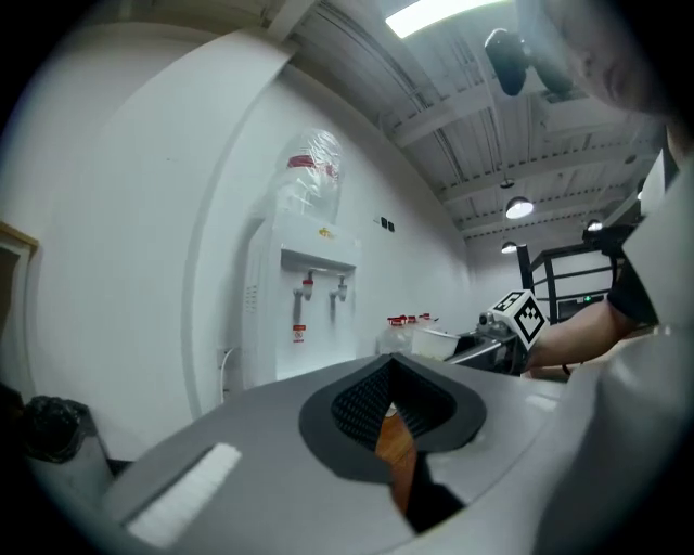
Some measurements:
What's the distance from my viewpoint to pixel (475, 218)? 3.88 metres
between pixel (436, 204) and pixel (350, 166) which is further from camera pixel (436, 204)
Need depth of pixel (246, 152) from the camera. 0.68 metres
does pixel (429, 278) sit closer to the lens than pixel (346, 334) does no
